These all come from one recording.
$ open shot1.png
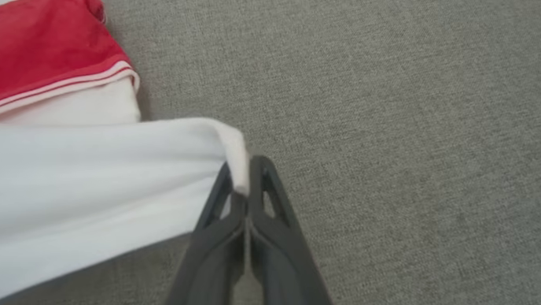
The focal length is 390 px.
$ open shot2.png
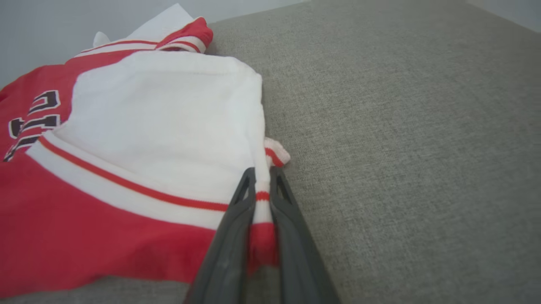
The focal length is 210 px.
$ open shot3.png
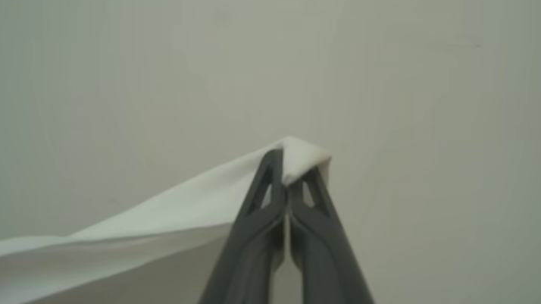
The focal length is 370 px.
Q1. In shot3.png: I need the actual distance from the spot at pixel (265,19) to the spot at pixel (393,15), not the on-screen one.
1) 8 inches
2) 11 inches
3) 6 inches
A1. 3) 6 inches

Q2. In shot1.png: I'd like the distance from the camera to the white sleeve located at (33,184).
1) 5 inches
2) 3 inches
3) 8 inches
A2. 1) 5 inches

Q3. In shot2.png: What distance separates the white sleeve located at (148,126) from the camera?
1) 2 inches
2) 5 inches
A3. 2) 5 inches

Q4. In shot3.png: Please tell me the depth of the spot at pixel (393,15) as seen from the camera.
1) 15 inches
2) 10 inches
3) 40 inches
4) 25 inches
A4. 1) 15 inches

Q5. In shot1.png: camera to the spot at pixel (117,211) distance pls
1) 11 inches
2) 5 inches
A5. 2) 5 inches

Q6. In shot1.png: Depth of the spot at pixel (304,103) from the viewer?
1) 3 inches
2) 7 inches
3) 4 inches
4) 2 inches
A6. 2) 7 inches

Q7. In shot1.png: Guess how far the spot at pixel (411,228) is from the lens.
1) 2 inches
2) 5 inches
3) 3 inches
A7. 2) 5 inches

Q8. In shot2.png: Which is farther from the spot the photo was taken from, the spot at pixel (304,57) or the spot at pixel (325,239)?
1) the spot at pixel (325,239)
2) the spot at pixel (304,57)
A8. 2) the spot at pixel (304,57)

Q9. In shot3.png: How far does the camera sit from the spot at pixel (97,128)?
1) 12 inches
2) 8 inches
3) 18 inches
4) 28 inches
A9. 3) 18 inches

